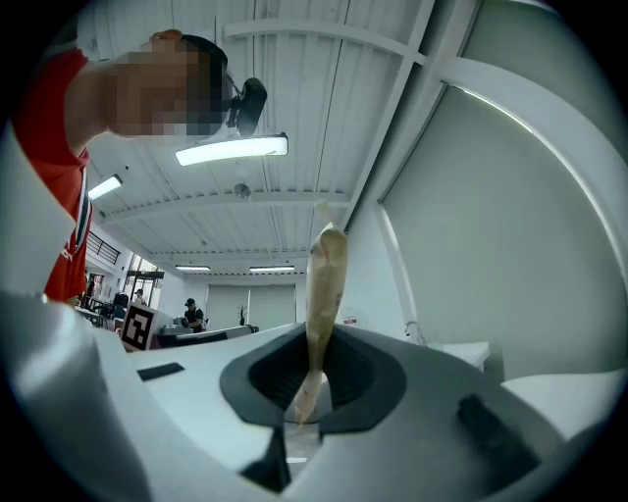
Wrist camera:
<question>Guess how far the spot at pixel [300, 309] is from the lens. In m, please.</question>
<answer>4.829 m</answer>
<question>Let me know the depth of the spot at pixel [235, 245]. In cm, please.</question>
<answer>329.2 cm</answer>
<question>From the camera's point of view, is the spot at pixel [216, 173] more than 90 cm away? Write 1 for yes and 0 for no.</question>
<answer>1</answer>
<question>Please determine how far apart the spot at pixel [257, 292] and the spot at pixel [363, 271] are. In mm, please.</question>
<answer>4220 mm</answer>
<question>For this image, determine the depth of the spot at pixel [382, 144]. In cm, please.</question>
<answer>142.8 cm</answer>
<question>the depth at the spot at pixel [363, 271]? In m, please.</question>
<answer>2.150 m</answer>
